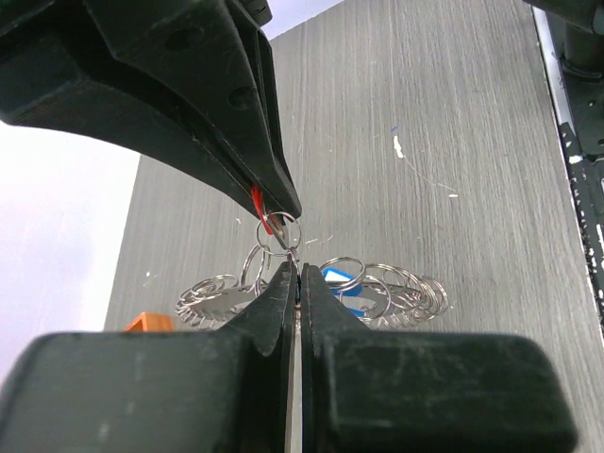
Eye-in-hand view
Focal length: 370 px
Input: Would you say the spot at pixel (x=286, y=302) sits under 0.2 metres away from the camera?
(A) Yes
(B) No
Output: A
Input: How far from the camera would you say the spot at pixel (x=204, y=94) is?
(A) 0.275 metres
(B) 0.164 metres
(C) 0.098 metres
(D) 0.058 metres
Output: C
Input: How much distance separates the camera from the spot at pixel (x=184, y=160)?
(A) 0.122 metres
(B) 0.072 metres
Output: A
